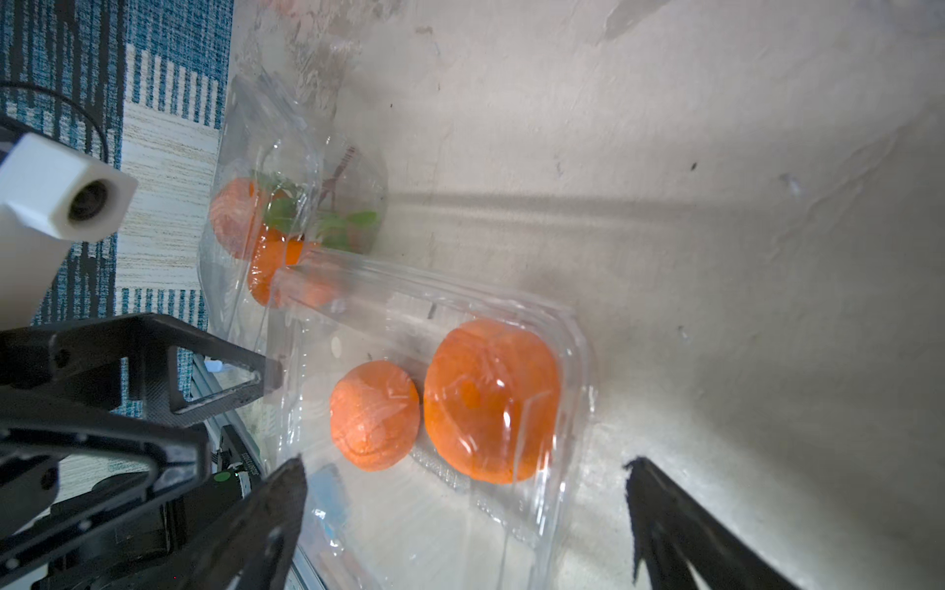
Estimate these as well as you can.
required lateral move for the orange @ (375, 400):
left
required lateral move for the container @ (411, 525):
left
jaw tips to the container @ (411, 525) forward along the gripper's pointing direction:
2.7 inches
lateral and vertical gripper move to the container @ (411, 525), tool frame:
1.5 inches to the left and 5.4 inches down
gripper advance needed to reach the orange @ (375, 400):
3.2 inches
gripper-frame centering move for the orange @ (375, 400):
2.1 inches to the left and 1.9 inches down
